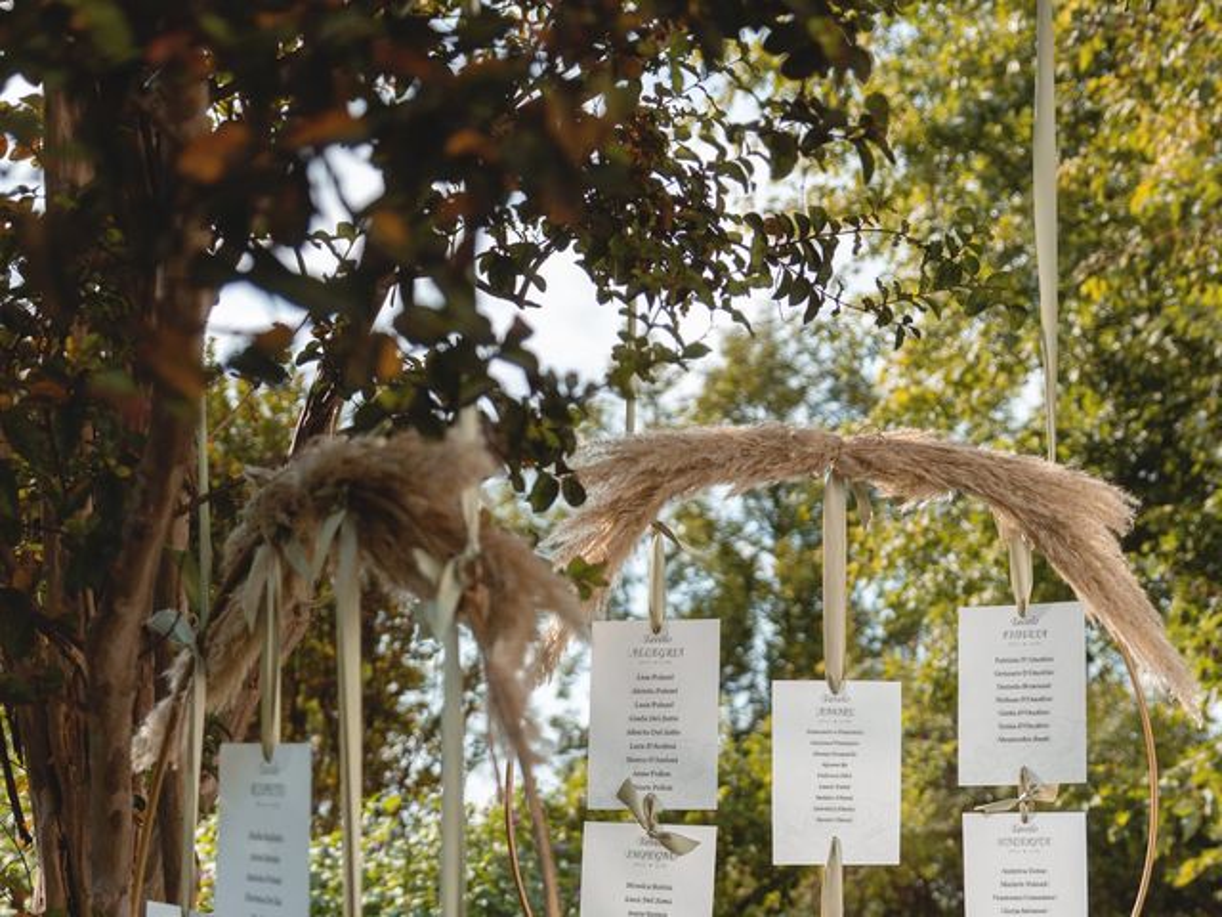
The dried grass plume on hoop located at column 905, row 476 is at a depth of two hundred eighty-six centimetres.
The depth at the hanging white ribbon located at column 197, row 681 is two hundred thirty-seven centimetres.
The depth at the satin ribbon located at column 835, row 579 is two hundred ninety-three centimetres.
Between the ribbon bow located at column 652, row 818 and the printed guest name list located at column 835, row 772, the distance is twenty-four centimetres.
The range from the camera to the printed guest name list located at column 835, row 772 is two hundred eighty-eight centimetres.
The segment joining the surface at column 285, row 776 and the surface at column 503, row 241 has a length of seventy-one centimetres.
